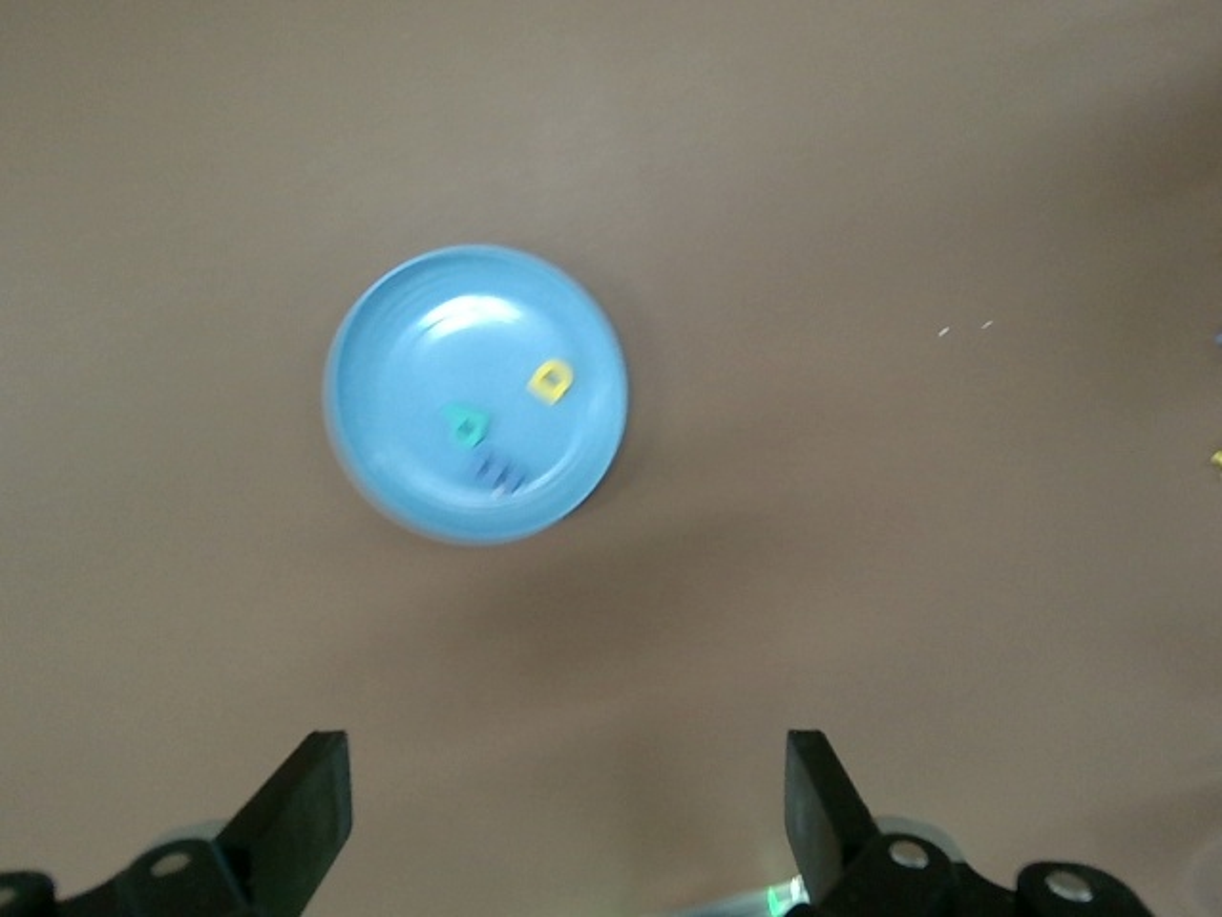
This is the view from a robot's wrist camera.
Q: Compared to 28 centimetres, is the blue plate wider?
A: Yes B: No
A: B
